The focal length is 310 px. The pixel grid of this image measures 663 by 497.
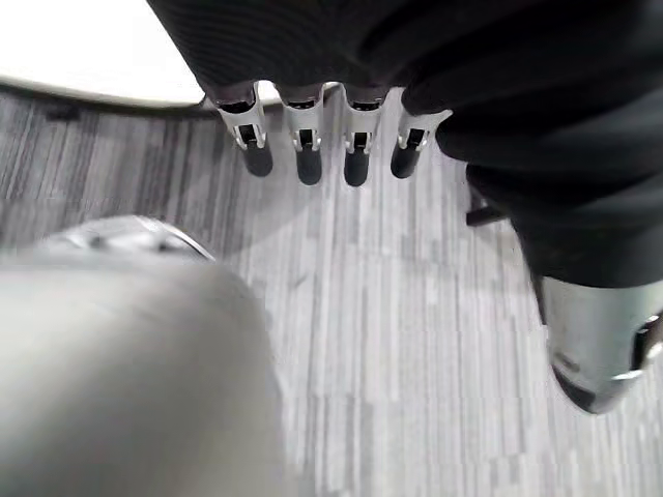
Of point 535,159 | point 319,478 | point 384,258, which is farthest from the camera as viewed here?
point 384,258

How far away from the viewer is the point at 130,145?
487 mm

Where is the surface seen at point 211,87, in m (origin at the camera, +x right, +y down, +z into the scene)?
(-0.036, -0.048, 0.089)

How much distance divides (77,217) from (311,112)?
0.47 meters

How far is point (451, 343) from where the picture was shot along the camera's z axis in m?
0.69

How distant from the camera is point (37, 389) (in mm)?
128

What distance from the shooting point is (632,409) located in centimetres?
93.1

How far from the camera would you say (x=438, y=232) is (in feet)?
2.40

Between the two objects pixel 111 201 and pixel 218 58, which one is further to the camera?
pixel 111 201

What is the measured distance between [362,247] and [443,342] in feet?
0.91

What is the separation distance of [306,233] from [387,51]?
53.0cm

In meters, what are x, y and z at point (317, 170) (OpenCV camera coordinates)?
(-0.012, -0.048, 0.172)

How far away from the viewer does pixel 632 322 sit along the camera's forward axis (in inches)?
3.38

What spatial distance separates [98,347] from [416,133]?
0.18 metres

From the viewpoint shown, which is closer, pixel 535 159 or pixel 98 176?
pixel 535 159

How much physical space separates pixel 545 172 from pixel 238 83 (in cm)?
8.0

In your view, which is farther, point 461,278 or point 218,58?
point 461,278

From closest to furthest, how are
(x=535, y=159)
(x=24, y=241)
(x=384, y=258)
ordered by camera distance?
(x=535, y=159), (x=24, y=241), (x=384, y=258)

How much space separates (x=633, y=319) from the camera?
0.09 m

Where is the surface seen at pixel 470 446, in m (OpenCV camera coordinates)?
(0.276, 0.399, 0.664)

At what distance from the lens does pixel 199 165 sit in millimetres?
525

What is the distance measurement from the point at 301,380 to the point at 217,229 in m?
0.29

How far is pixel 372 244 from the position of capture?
64.8 centimetres
